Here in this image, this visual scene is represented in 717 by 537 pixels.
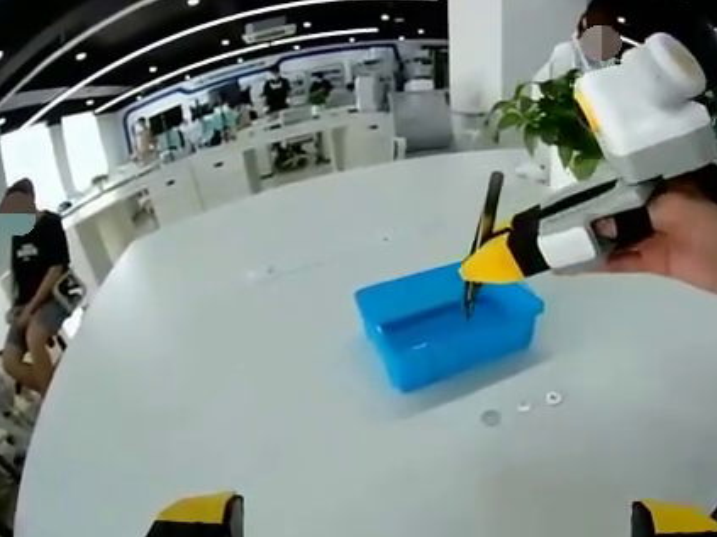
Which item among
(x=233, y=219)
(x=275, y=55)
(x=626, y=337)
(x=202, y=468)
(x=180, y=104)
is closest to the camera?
(x=202, y=468)

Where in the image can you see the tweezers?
[478, 243]

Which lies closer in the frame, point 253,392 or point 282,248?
point 253,392

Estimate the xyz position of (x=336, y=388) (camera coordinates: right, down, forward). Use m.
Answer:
(-0.025, 0.119, 0.346)

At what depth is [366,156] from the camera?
258.9 centimetres

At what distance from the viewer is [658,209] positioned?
0.472 feet

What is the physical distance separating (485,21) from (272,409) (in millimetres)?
3236

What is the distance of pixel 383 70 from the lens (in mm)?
4930

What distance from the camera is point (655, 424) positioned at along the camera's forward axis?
8.63 inches

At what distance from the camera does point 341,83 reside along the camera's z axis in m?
4.92

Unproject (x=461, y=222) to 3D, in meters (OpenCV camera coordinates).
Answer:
(0.189, -0.088, 0.643)

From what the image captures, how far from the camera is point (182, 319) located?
51.9cm

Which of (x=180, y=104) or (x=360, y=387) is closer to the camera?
(x=360, y=387)

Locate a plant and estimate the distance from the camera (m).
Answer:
[543,127], 0.633 m

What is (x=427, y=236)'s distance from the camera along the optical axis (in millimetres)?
608

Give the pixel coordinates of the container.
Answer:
[448,329]

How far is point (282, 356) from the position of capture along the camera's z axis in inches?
15.85

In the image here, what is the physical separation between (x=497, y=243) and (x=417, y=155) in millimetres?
2401

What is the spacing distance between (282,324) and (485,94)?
296.1cm

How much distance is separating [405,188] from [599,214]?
0.71 meters
